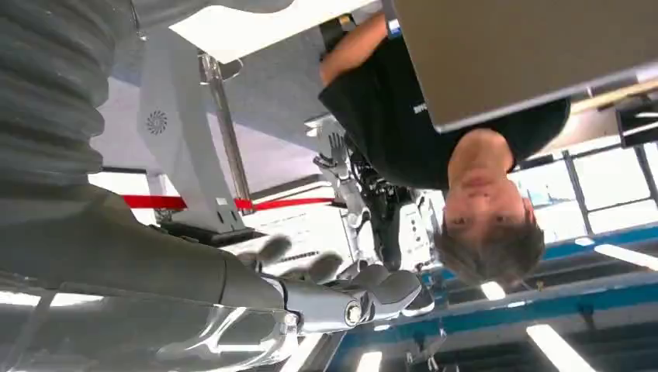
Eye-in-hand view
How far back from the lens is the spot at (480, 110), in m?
0.21 m
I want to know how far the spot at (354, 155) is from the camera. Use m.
1.97 m
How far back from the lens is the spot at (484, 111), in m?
0.21 m
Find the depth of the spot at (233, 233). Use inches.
51 in
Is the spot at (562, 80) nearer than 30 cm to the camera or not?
yes
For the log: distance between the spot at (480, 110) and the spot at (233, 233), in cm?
119 cm
